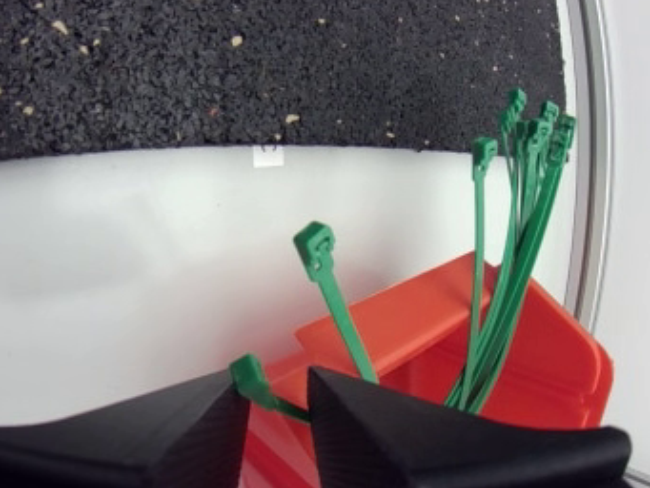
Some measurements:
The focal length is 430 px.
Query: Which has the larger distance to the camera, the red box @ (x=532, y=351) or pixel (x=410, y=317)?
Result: the red box @ (x=532, y=351)
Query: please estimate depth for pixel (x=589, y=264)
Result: 16.8 inches
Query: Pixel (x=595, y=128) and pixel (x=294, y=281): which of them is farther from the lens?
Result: pixel (x=595, y=128)
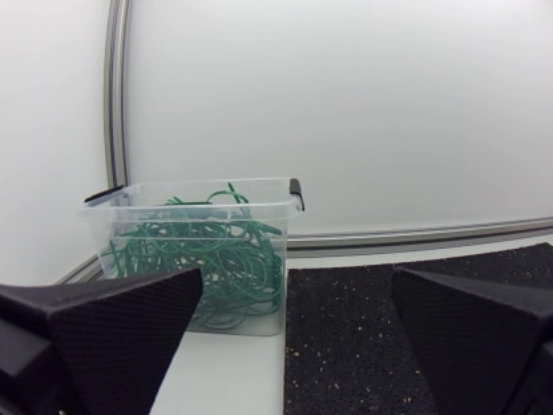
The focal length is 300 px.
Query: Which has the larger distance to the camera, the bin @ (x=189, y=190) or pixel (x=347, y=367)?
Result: the bin @ (x=189, y=190)
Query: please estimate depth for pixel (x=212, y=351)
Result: 12.9 inches
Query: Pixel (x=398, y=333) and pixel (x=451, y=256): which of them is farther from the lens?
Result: pixel (x=451, y=256)
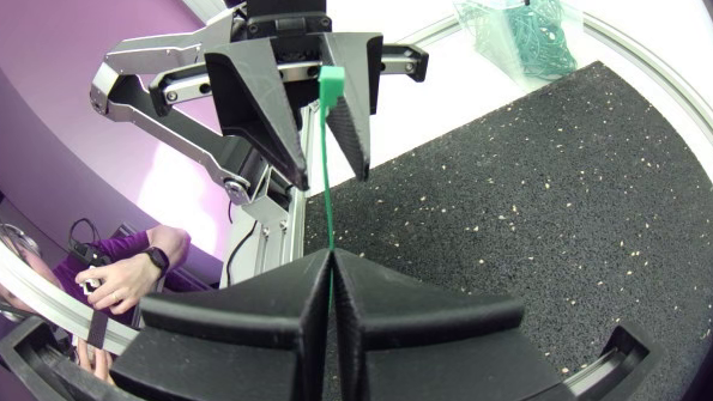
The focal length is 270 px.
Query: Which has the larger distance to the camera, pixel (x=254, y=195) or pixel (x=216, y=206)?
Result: pixel (x=216, y=206)
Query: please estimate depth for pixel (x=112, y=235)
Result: 44.5 inches
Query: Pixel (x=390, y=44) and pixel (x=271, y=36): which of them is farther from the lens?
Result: pixel (x=390, y=44)
